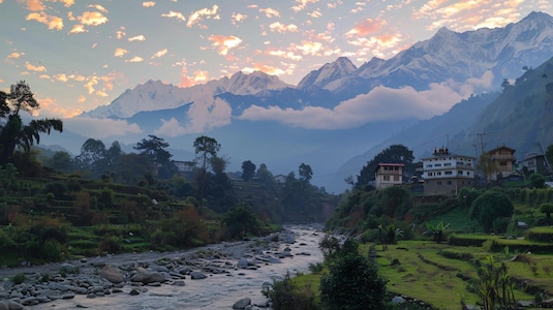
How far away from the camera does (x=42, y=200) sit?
188 feet

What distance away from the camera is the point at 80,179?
73606 millimetres

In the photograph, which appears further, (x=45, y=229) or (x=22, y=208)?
(x=22, y=208)

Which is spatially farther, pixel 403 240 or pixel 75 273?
pixel 403 240

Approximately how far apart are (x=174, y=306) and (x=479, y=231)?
132 ft

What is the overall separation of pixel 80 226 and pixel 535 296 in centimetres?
5273

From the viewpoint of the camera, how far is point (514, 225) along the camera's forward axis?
4453 centimetres

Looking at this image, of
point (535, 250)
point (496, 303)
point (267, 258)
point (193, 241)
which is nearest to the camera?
point (496, 303)

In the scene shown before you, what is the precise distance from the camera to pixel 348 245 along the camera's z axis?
102 ft

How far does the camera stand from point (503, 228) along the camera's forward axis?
46.4m

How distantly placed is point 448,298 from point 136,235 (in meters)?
47.3

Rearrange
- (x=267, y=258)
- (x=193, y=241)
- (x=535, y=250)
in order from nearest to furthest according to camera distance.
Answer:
(x=535, y=250) < (x=267, y=258) < (x=193, y=241)

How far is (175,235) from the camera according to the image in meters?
58.0

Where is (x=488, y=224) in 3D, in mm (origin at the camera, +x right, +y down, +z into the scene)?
(24771, 8159, 48408)

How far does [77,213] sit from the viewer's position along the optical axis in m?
58.1

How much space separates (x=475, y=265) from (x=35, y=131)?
72.4 meters

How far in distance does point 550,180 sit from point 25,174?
87691 mm

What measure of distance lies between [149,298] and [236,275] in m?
10.9

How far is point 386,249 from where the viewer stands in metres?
41.1

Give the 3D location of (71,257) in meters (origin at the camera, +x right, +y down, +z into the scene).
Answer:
(-21.13, 10.63, 43.15)

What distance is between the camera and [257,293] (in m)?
30.1

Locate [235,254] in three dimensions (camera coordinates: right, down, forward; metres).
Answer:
(-5.32, 12.85, 53.63)

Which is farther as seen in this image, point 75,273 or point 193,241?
point 193,241
